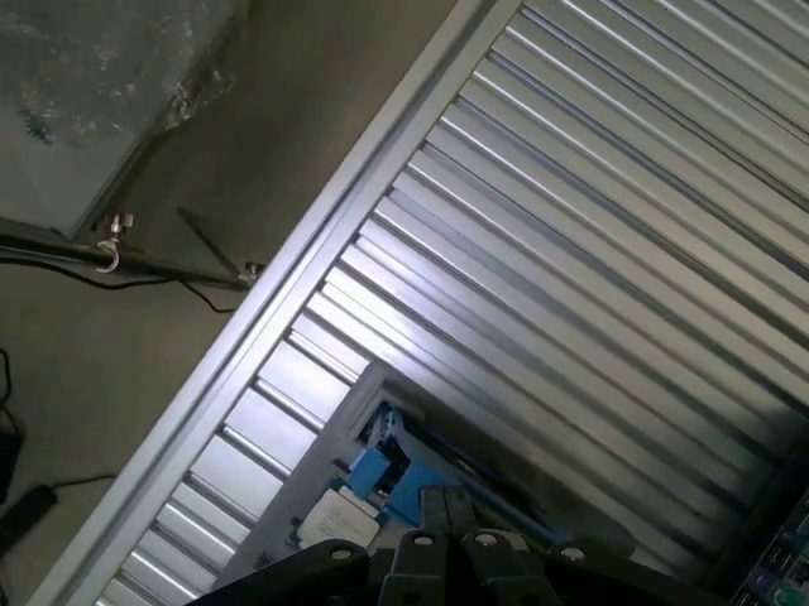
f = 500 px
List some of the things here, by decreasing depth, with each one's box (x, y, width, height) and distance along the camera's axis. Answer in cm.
1. clear plastic bag: [0, 0, 246, 146]; 100.0 cm
2. blue plastic part: [384, 461, 63, 67]; 17.6 cm
3. blue plastic part: [346, 448, 45, 52]; 17.5 cm

